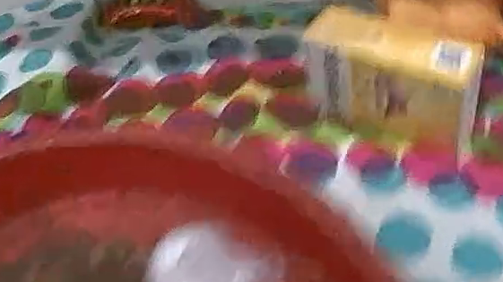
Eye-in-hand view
Question: If the robot turned its wrist camera as little as possible so that the yellow box @ 375,72 just slipped out of view, would it turn right or left? Answer in JSON.
Answer: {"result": "left"}

Question: Would you need to add to the red tray @ 116,185's x-coordinate to reach the centre's x? Answer in JSON.
Answer: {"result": "yes"}

